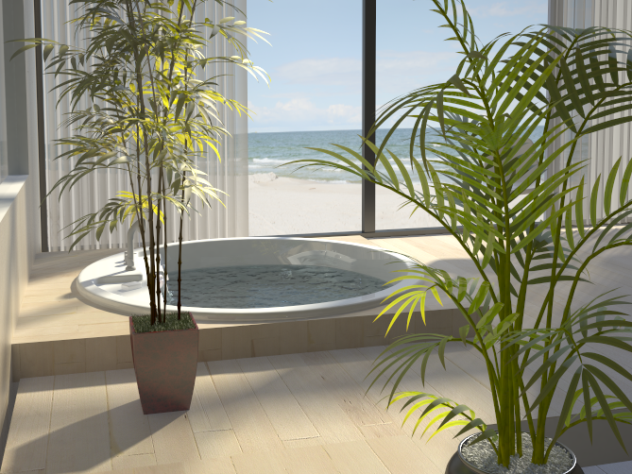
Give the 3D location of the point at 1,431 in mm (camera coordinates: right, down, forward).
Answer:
(-940, 579, 2566)

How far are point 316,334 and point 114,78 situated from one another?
1.30 meters

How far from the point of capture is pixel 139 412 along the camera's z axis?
2.67m

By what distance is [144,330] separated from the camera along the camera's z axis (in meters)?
2.58

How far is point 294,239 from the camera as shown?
4.68 meters

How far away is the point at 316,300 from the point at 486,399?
1.30m

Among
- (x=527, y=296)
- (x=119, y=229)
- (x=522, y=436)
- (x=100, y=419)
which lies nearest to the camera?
(x=522, y=436)

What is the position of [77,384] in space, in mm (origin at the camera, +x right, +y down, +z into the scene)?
(-811, 500, 2909)

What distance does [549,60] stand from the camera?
182 centimetres

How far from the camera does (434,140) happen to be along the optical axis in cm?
1597

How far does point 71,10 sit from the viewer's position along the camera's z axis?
4.75 meters

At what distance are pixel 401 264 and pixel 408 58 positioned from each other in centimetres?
1217

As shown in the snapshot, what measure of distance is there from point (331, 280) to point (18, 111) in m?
1.74

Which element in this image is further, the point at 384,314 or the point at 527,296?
the point at 527,296

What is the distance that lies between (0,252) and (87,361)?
0.58m

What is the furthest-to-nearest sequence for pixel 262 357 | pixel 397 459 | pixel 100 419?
pixel 262 357 > pixel 100 419 > pixel 397 459

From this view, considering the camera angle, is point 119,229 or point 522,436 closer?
point 522,436

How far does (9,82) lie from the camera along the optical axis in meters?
3.62

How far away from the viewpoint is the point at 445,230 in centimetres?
570

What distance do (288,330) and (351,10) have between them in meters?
13.1

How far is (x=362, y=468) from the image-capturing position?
2.29 meters

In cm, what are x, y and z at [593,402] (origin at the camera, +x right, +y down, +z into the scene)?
(54, 32, 166)

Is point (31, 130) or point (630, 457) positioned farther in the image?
point (31, 130)
